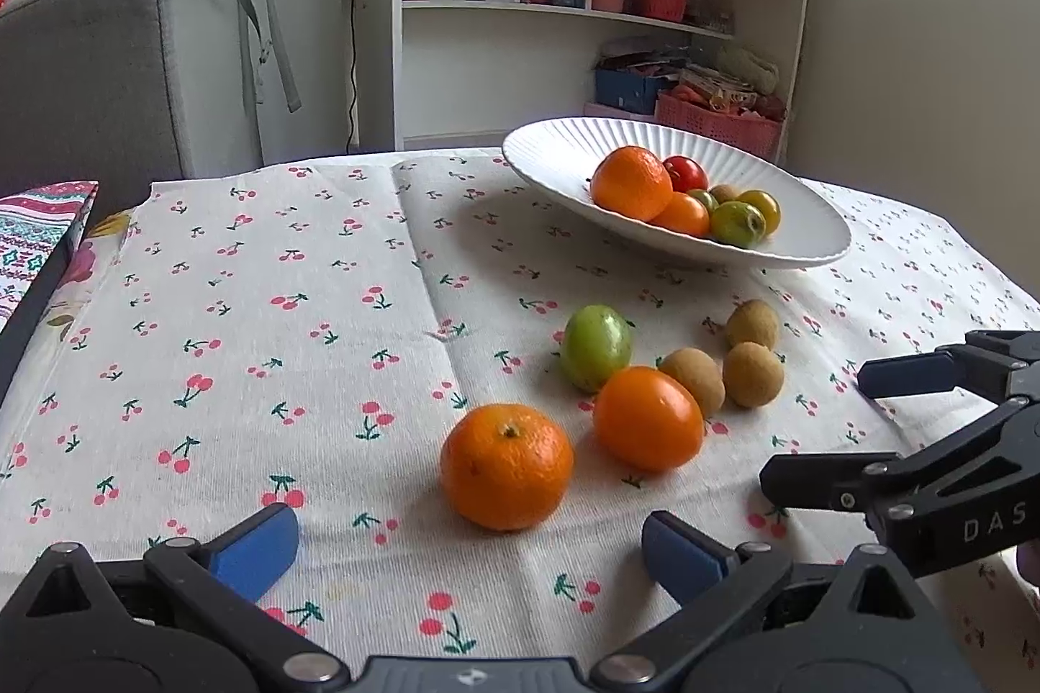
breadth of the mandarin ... 36 millimeters
